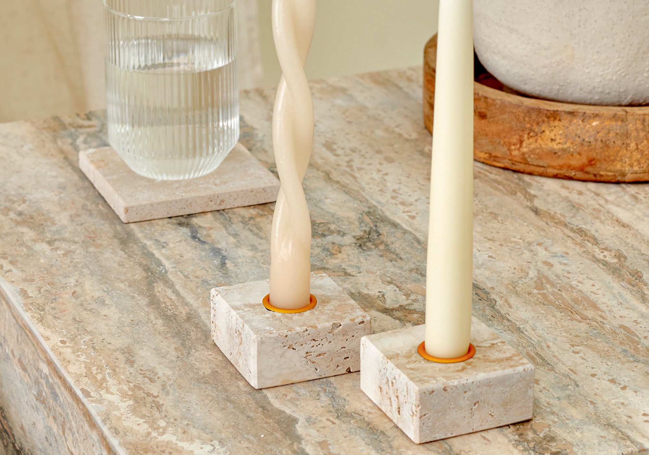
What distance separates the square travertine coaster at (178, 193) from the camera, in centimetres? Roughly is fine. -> 79 centimetres
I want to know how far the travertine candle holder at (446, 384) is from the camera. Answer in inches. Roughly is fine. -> 23 inches
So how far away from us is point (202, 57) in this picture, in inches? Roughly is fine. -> 30 inches
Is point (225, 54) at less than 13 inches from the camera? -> No
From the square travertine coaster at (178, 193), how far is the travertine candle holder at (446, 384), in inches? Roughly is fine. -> 11 inches
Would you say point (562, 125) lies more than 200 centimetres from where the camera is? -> No
